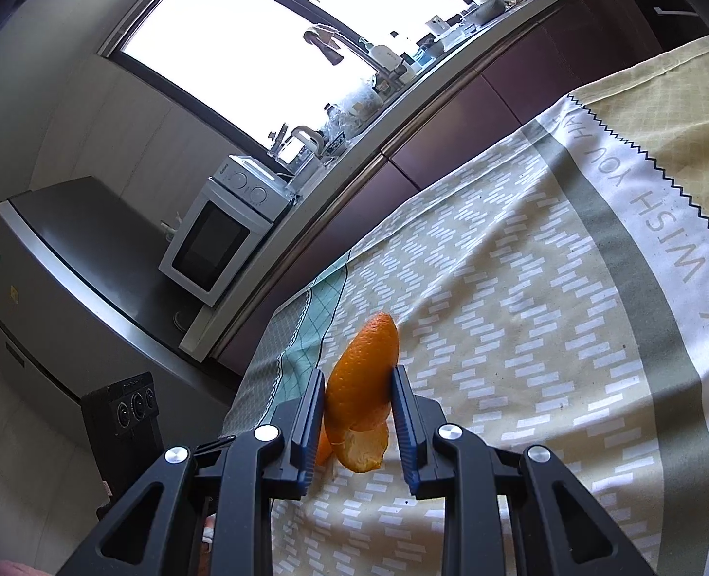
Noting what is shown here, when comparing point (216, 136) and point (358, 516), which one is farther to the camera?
point (216, 136)

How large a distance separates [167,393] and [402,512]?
0.86m

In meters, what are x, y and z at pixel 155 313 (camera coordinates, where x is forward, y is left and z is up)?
(0.802, 0.637, -0.073)

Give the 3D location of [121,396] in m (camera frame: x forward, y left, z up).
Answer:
(0.150, 0.162, -0.072)

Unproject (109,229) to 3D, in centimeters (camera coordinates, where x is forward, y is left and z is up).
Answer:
(86.1, 95.5, 24.4)

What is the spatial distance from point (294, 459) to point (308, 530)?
0.497ft

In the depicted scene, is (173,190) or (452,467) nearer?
(452,467)

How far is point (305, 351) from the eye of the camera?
1.114 feet

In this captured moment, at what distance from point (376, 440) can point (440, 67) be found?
2.435 ft

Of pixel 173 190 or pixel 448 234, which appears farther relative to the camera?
pixel 173 190

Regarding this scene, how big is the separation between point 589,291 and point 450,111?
2.093 feet

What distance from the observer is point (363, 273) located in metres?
0.36

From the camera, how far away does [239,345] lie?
0.79 m

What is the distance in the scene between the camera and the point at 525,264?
168 millimetres

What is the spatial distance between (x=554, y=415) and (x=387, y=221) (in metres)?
0.31

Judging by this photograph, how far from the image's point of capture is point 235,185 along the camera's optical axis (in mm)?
800

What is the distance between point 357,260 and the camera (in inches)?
15.33

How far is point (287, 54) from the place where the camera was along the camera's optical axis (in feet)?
3.33

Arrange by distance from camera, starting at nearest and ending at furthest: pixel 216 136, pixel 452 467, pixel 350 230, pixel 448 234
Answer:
pixel 452 467, pixel 448 234, pixel 350 230, pixel 216 136

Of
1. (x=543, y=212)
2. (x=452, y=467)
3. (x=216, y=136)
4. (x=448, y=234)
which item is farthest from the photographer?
(x=216, y=136)

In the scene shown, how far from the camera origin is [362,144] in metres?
0.61

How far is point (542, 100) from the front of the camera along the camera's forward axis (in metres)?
0.58
